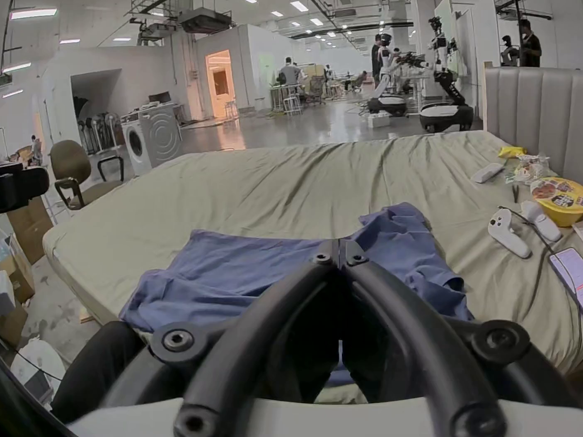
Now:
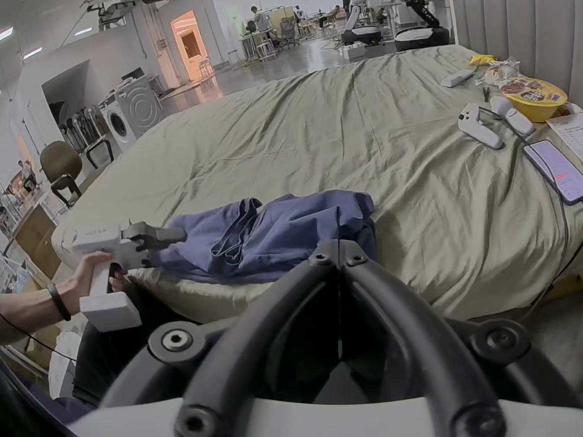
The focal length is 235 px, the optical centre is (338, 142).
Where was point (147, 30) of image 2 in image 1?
[182, 58]
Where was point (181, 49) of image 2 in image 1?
[211, 84]
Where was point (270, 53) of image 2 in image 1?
[296, 108]
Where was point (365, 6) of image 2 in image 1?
[395, 76]
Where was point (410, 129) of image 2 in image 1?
[440, 230]
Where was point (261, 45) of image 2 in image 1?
[288, 98]
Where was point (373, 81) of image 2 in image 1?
[403, 167]
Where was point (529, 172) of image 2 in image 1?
[553, 283]
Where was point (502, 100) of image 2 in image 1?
[533, 206]
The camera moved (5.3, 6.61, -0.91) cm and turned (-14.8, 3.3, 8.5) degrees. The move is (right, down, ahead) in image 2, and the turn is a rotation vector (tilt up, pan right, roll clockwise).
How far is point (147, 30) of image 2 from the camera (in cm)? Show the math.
Match in image 1: (182, 58)
Lens distortion: too large to triangulate
Depth: about 513.7 cm
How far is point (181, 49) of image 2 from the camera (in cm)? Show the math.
Match in image 1: (211, 84)
Lens distortion: too large to triangulate
Depth: about 601.4 cm
